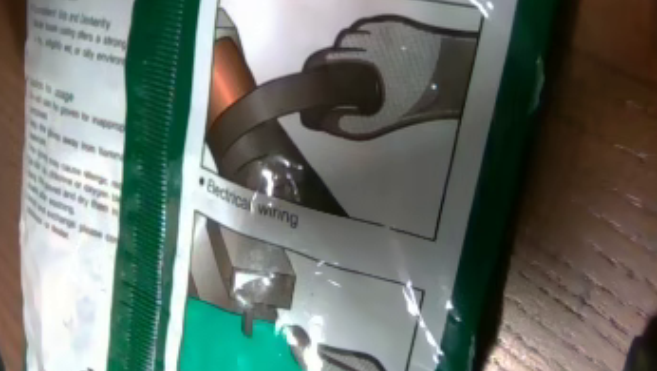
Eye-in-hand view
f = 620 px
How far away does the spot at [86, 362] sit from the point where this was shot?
Approx. 15.5 cm.
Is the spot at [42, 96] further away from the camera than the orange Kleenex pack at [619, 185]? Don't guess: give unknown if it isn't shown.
unknown
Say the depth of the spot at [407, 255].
Approx. 10.9 cm.
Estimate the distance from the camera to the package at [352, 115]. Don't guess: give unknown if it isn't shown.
Approx. 10.8 cm.
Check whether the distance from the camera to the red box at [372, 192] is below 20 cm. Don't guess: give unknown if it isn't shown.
unknown
